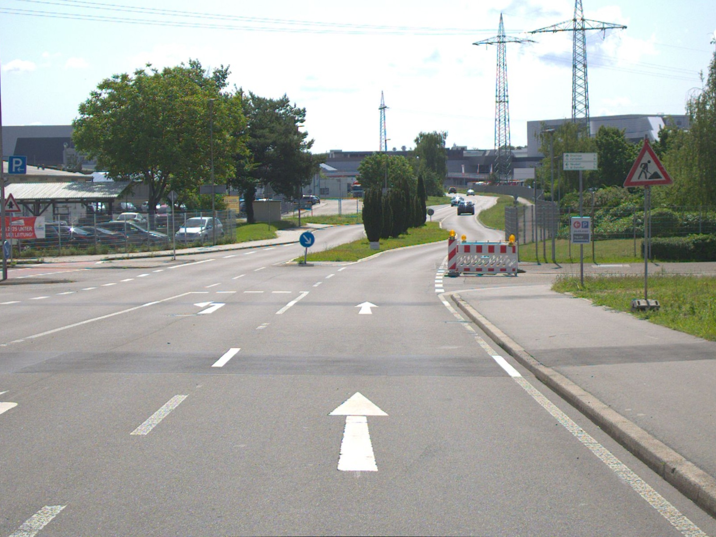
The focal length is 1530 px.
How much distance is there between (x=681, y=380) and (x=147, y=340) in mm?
9519

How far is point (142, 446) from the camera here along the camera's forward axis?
11.1 metres

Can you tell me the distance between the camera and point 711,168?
203 ft

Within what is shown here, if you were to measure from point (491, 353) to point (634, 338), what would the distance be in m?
2.02

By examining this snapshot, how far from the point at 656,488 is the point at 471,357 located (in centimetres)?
1010

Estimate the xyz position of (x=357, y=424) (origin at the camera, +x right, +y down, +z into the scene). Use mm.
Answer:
(-2, 1264, 12498)

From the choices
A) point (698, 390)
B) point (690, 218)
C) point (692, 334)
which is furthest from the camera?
point (690, 218)

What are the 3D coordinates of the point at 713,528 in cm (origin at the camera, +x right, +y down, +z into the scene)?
(189, 137, 817)

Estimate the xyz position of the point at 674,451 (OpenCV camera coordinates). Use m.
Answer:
(2.14, 1.23, 10.39)

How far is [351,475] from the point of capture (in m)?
9.97

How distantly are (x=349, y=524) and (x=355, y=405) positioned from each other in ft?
18.2

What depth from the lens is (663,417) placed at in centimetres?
1215

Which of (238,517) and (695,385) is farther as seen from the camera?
(695,385)

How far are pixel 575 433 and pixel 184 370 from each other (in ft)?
20.1

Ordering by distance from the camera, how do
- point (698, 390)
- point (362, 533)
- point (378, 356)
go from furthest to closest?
point (378, 356) → point (698, 390) → point (362, 533)

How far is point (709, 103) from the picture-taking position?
62.1m

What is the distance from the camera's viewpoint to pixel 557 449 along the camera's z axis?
11231mm

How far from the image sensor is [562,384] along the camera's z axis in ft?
51.0

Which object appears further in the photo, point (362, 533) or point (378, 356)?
point (378, 356)

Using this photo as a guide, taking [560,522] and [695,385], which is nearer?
[560,522]

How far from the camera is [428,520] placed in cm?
836

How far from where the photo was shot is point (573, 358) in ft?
58.9

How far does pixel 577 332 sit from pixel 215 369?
678cm
